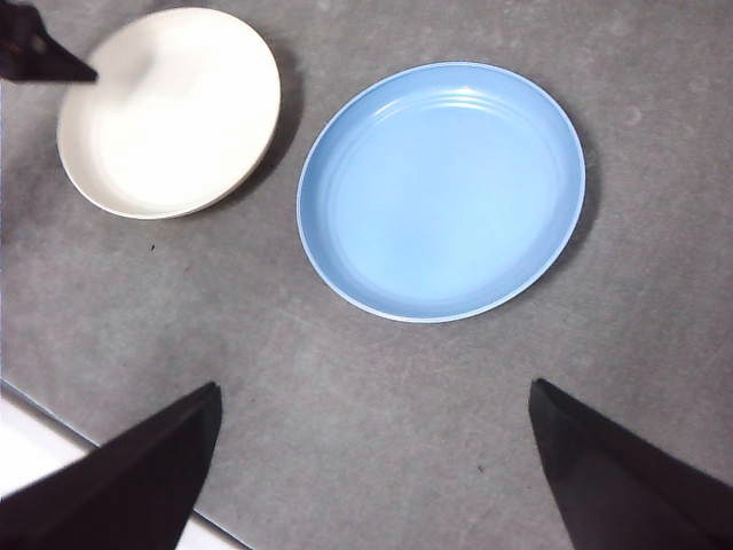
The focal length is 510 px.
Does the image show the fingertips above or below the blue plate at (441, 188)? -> below
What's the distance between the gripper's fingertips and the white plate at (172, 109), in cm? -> approximately 44.2 cm
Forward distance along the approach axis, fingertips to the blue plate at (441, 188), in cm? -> approximately 27.1 cm
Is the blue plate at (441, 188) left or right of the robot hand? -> right
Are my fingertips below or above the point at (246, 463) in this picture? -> above
